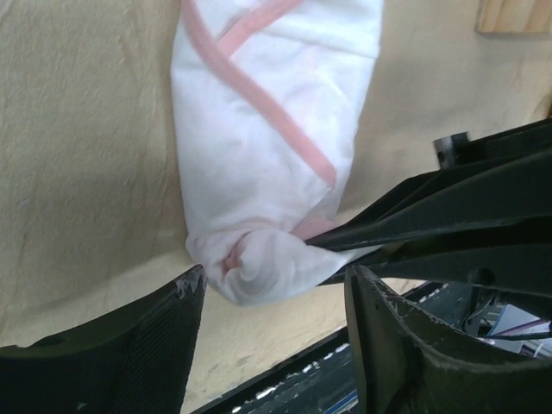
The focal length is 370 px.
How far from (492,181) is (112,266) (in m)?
0.15

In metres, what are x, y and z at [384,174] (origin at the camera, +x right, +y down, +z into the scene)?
(0.073, -0.022, 0.243)

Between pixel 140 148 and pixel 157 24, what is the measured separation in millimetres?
44

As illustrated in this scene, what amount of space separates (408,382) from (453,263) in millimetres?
83

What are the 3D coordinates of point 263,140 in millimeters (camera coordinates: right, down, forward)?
(-5, -29, 162)

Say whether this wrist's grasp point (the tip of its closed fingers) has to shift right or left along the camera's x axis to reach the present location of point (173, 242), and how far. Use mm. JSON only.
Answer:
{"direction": "left", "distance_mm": 47}

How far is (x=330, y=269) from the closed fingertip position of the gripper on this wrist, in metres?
0.03

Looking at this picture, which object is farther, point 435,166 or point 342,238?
point 435,166

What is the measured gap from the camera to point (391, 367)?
9.0 centimetres

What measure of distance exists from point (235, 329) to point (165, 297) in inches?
4.18

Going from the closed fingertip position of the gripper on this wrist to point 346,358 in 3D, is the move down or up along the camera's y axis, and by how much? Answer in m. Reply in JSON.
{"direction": "down", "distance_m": 0.093}

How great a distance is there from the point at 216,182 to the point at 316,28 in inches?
3.17

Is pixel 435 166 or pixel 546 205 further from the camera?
pixel 435 166

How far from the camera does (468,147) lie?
0.591ft

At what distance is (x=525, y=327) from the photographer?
0.46 meters

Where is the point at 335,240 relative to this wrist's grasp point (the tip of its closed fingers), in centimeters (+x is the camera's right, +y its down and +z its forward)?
(2.5, -1.1, 2.3)

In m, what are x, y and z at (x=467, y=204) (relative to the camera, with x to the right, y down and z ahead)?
(0.074, -0.001, 0.137)

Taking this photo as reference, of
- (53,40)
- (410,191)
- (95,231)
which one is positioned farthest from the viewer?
(410,191)

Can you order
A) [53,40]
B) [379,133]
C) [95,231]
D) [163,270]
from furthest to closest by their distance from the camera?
[379,133], [163,270], [95,231], [53,40]

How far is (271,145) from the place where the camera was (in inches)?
6.50

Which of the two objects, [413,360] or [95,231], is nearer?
[413,360]

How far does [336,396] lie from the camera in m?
0.30

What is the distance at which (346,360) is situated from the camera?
28.9 cm

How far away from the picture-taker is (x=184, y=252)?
0.17 m

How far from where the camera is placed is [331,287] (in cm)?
24.9

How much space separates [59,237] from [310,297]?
0.15 metres

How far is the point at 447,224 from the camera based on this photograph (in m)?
0.14
